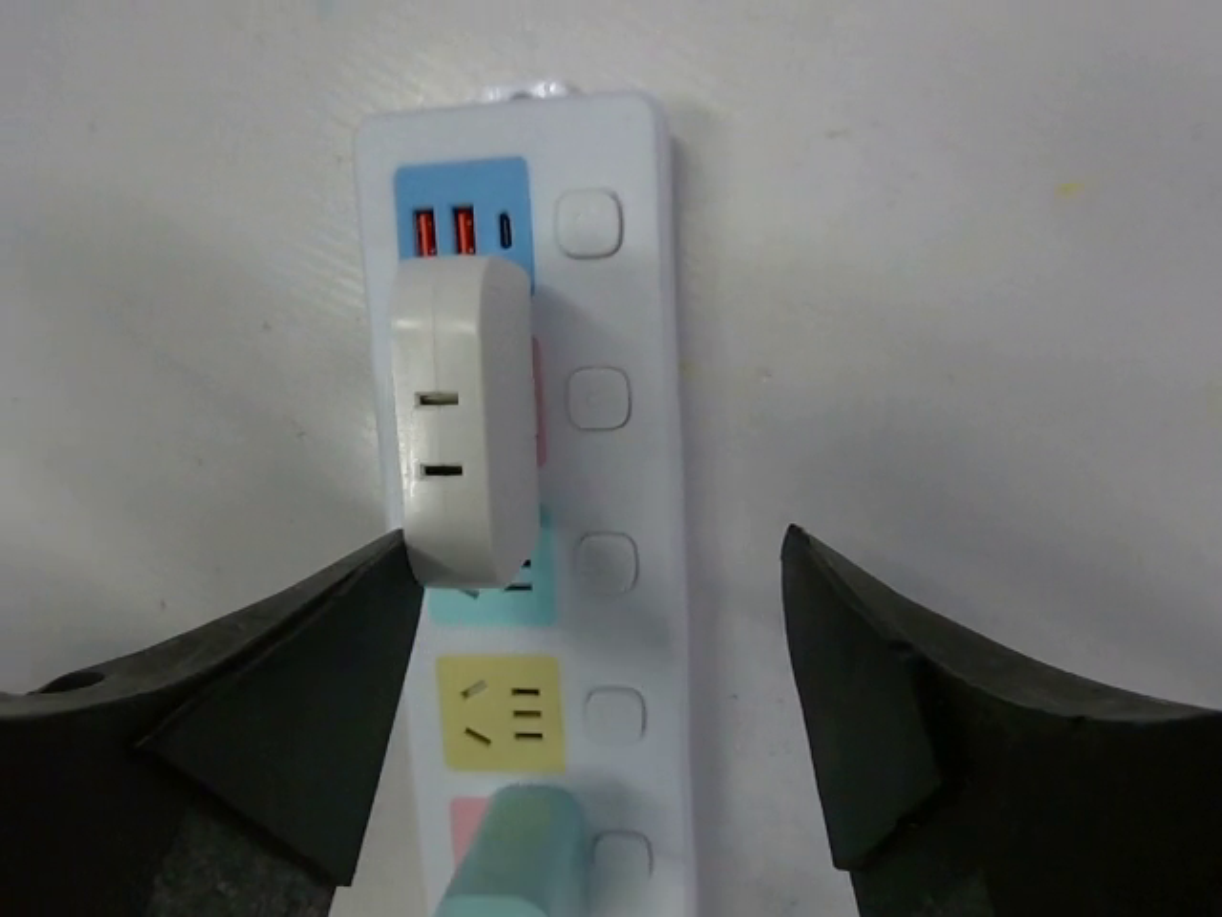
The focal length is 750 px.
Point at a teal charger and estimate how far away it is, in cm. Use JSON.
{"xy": [524, 868], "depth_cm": 16.8}
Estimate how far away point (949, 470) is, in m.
0.200
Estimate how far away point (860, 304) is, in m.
0.196
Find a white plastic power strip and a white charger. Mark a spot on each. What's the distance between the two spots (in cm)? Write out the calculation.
White plastic power strip: at (548, 679), depth ≈ 19.1 cm
White charger: at (461, 310), depth ≈ 13.7 cm
Offset across the image ≈ 8.4 cm
Depth offset = 19.1 - 13.7 = 5.4 cm
Total distance = sqrt(offset across the image^2 + depth offset^2) = sqrt(8.4^2 + 5.4^2) = 10.0 cm
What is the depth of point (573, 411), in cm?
17.8
